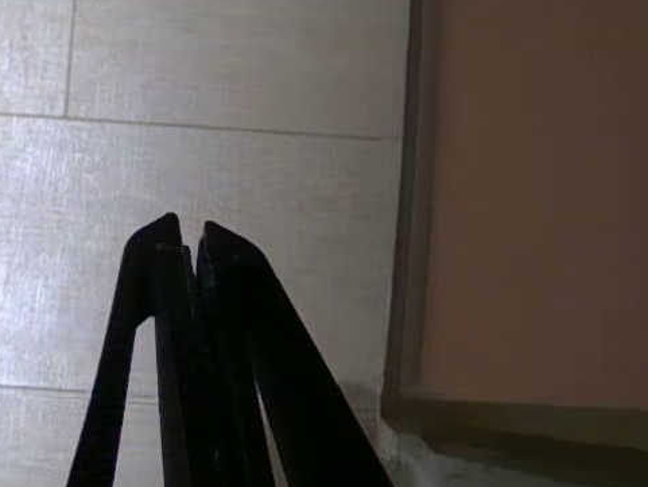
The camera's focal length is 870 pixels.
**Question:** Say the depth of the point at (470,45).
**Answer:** It's 0.587 meters away.

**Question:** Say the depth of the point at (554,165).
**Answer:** It's 0.470 meters away.

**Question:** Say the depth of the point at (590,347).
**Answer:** It's 0.417 meters away.

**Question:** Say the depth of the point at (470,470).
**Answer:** It's 0.651 meters away.

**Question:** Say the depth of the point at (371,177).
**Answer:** It's 0.662 meters away.

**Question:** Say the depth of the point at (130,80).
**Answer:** It's 0.630 meters away.

